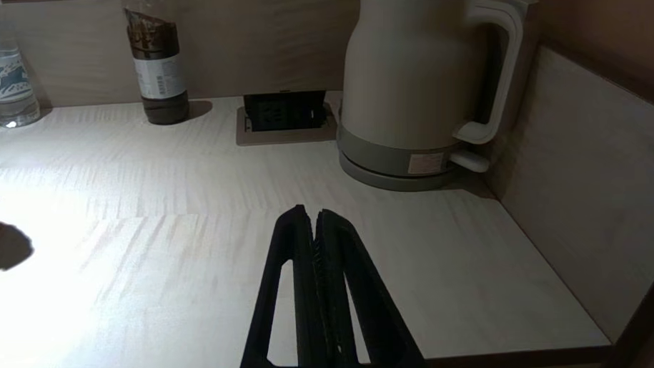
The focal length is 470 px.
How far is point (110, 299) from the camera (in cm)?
38.4
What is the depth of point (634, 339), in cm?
32.5
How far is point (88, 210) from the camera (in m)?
0.489
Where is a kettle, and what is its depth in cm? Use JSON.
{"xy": [410, 134], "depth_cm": 45.5}
